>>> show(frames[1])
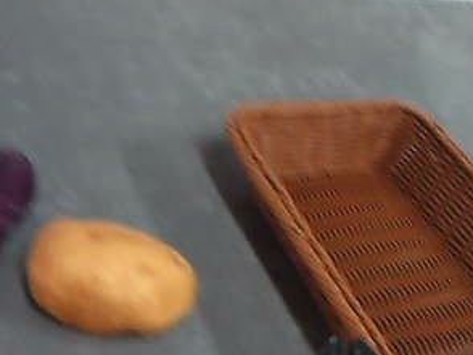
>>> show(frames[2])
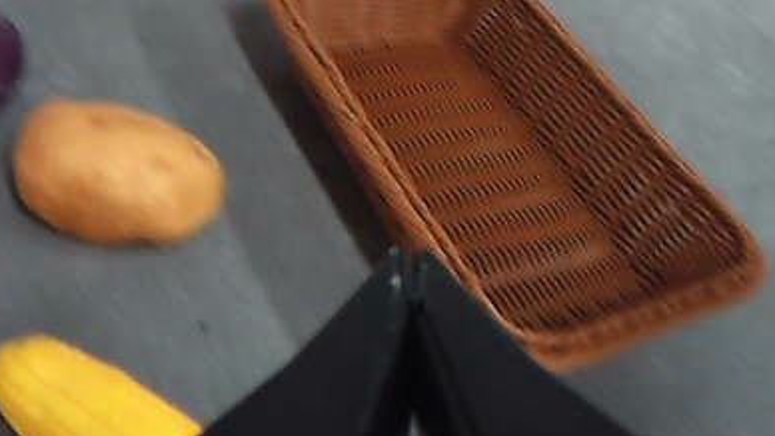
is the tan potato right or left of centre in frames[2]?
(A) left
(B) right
A

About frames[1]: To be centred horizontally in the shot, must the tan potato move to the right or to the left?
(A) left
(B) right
B

